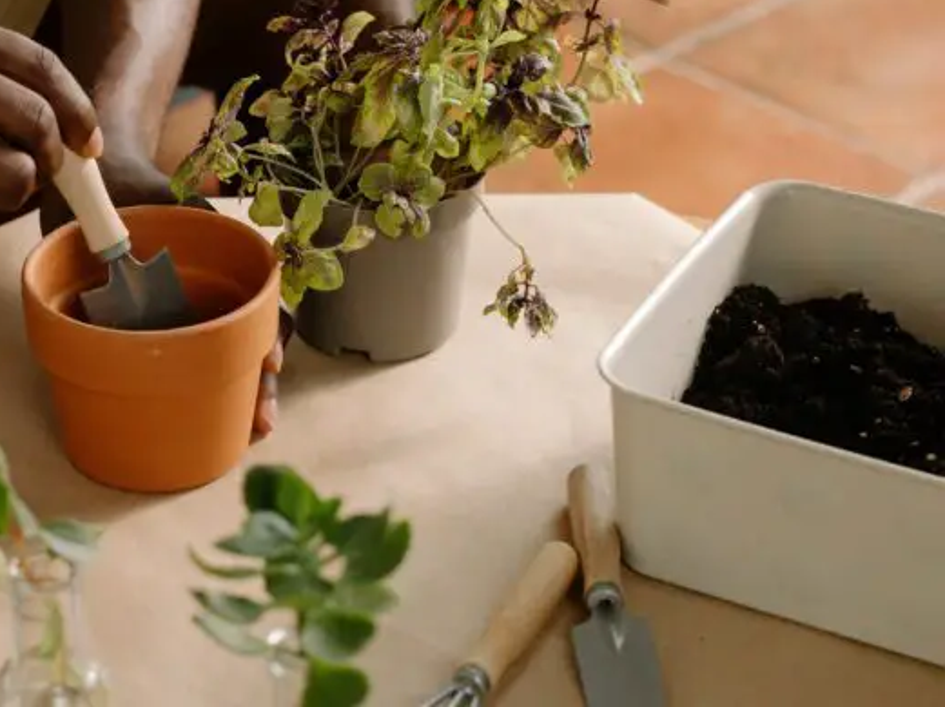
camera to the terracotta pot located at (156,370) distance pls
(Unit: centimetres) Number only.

129.9

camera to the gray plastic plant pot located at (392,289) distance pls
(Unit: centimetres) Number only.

140.6

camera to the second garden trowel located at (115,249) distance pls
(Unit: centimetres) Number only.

133.7

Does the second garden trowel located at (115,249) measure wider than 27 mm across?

yes

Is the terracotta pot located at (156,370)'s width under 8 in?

yes

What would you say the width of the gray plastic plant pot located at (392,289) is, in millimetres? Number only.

114

